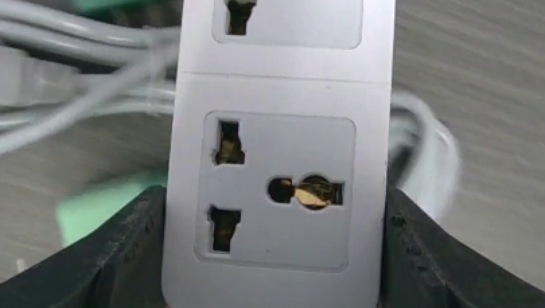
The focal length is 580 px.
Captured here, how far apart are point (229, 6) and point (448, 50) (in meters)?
0.149

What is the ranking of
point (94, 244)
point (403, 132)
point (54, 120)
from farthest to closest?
point (403, 132)
point (54, 120)
point (94, 244)

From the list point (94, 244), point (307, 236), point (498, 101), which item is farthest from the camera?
point (498, 101)

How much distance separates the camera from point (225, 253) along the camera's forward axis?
0.128 meters

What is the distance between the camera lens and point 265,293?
126 mm

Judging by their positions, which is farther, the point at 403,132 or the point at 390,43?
the point at 403,132

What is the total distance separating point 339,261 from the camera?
126 mm

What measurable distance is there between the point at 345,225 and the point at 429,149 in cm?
11.4

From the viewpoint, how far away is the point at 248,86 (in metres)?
0.130

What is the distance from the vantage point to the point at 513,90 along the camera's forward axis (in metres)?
0.259

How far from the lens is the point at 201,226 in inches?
5.06

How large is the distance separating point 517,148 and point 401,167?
66 mm

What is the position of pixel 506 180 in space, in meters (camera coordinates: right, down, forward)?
(0.106, 0.012, 0.263)

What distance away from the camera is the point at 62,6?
0.779ft

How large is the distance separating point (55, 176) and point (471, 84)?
0.185m

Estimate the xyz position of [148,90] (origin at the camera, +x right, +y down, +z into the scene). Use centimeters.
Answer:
(-4.4, -2.3, 20.9)

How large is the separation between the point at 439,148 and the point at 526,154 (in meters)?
0.054

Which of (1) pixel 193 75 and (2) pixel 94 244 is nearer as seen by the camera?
(2) pixel 94 244

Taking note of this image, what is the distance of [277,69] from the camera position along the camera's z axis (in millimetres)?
129

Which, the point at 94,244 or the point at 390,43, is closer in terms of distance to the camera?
the point at 94,244

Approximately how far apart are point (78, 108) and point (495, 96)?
0.177 m

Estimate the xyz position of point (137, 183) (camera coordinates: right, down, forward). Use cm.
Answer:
(-5.0, 1.1, 21.9)

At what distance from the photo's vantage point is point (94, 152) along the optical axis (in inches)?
9.66
